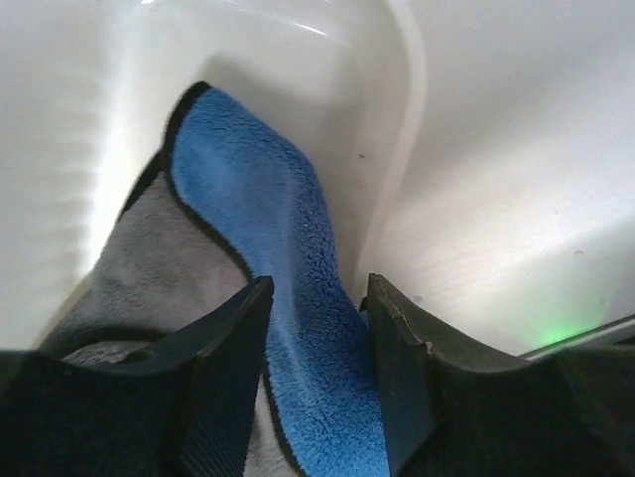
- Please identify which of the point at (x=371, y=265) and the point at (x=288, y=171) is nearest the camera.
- The point at (x=288, y=171)
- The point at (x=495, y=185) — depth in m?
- 0.200 m
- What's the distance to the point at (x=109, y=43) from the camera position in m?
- 0.197 m
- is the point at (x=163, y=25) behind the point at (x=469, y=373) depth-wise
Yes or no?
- Yes
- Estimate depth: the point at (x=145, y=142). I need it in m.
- 0.210 m
